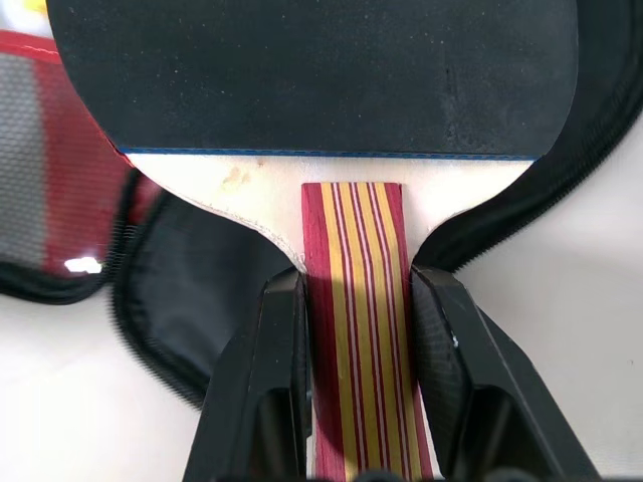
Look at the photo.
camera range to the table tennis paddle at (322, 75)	9.5 centimeters
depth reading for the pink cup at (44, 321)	no pink cup in this image
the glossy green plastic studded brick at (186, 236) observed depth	not in frame
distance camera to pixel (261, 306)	7.6 centimeters
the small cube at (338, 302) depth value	small cube not visible
